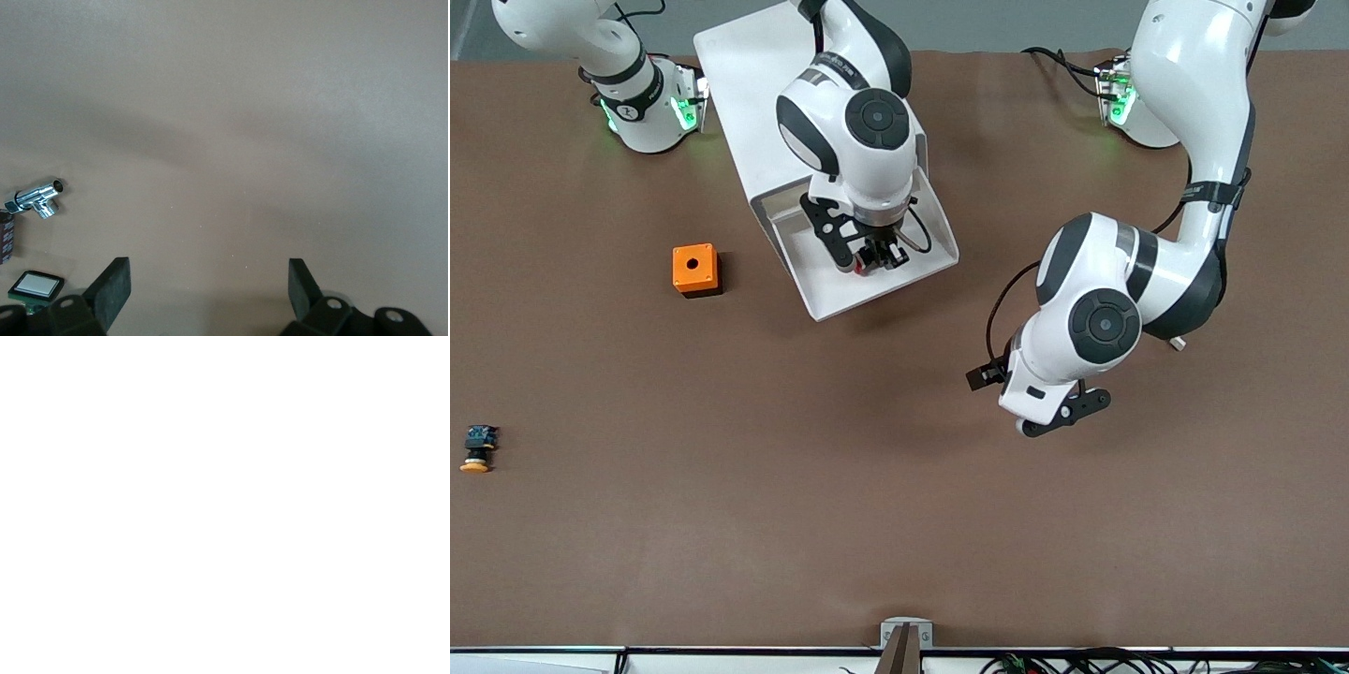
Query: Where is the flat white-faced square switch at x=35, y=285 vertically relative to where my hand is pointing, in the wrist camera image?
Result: down: 9.6 cm
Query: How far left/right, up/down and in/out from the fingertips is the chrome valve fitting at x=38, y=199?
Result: left: 19.5 cm, up: 2.0 cm and forward: 13.2 cm
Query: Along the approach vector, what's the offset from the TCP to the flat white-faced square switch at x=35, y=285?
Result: 16.3 cm
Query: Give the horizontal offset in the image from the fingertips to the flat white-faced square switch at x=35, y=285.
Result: left: 22.8 cm
